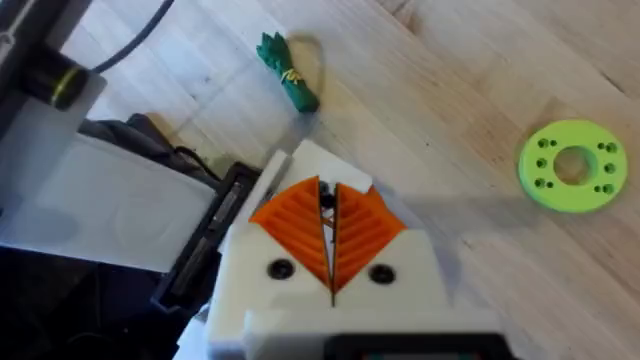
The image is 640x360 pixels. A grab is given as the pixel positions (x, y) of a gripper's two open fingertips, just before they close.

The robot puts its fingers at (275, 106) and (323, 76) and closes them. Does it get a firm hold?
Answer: Yes

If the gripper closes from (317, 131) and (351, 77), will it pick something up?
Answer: No

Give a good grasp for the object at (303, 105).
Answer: [[273, 86], [306, 65]]

